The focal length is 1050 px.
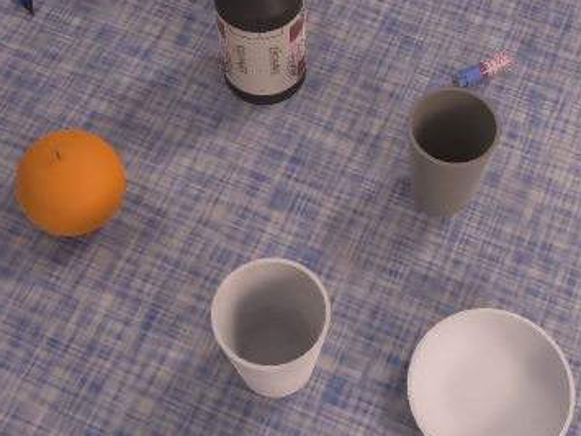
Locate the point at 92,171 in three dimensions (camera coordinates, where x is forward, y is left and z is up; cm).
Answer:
(75.5, 14.0, 3.3)

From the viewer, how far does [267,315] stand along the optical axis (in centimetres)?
74.9

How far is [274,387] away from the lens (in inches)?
28.02

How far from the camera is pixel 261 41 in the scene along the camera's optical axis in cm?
77.6

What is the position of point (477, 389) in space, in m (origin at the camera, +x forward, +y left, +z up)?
(0.740, -0.131, -0.120)

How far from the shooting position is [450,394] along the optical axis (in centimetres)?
73.9

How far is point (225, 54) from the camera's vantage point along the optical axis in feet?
2.683

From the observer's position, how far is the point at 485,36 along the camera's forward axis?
87.9cm

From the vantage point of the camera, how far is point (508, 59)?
85.3 centimetres

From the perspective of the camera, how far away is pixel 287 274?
2.298ft

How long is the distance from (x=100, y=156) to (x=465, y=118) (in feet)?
0.873

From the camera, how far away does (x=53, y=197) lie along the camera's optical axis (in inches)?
29.49

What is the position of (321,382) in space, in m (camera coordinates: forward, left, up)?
(0.750, -0.022, -0.116)
